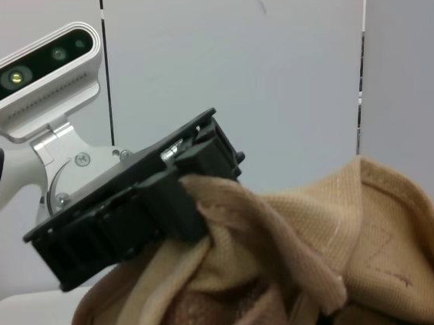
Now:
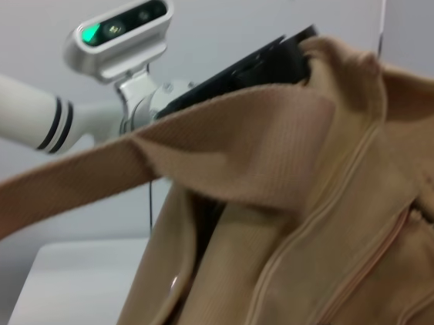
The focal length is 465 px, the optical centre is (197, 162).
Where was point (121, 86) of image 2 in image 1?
[36, 148]
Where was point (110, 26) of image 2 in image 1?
[11, 75]
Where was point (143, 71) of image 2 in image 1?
[68, 124]
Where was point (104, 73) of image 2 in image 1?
[12, 132]
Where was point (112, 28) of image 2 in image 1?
[13, 77]
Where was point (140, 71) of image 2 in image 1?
[64, 124]
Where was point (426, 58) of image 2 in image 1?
[414, 70]
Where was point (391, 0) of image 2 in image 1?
[373, 6]
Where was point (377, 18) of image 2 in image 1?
[358, 26]
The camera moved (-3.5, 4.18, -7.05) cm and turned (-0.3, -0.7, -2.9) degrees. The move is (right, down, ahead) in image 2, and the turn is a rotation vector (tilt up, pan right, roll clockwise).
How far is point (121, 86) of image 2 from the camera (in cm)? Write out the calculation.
Match in image 1: (36, 148)
Lens distortion: small
Without the rotation = (36, 148) rotated by (0.3, 0.7, 2.9) degrees = (43, 138)
Disparity in x = 43 - 121 = -78 px
Pixels from centre = 43 - 197 = -154 px
Depth = (focal length * move right - pixels from centre * move ahead) / disparity = (465 * (-3.5) - (-154) * (-7.05)) / (-78) = (-1627.5 - 1085.7) / (-78) = -2713.2 / (-78) = 34.8 cm
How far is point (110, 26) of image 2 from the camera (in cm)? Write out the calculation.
Match in image 1: (11, 75)
Lens distortion: small
Without the rotation = (11, 75) rotated by (0.3, 0.7, 2.9) degrees = (22, 64)
Disparity in x = 22 - 110 = -88 px
Pixels from centre = 22 - 197 = -175 px
Depth = (focal length * move right - pixels from centre * move ahead) / disparity = (465 * (-3.5) - (-175) * (-7.05)) / (-88) = (-1627.5 - 1233.75) / (-88) = -2861.25 / (-88) = 32.5 cm
